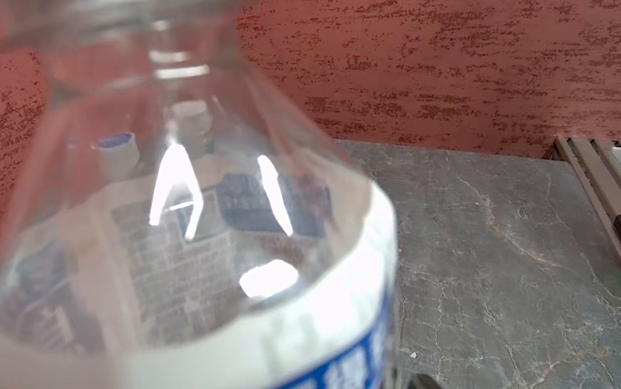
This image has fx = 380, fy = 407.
Could you estimate how far pixel (545, 235) is from the camera?
A) 484 mm
B) 719 mm
Answer:
A) 484 mm
Is pixel (480, 166) nearer the camera than pixel (477, 371) is?
A) No
B) Yes
Answer:
A) No
Out of pixel (457, 201) and pixel (499, 56), which one is the farther away?
A) pixel (457, 201)
B) pixel (499, 56)
Answer:
B) pixel (499, 56)
From where this photo was taken, how far away is pixel (615, 48)?
A) 605 mm
B) 1170 mm
C) 313 mm
Answer:
A) 605 mm
From the camera, how far is pixel (552, 176)?
A) 953 mm
B) 590 mm
Answer:
B) 590 mm
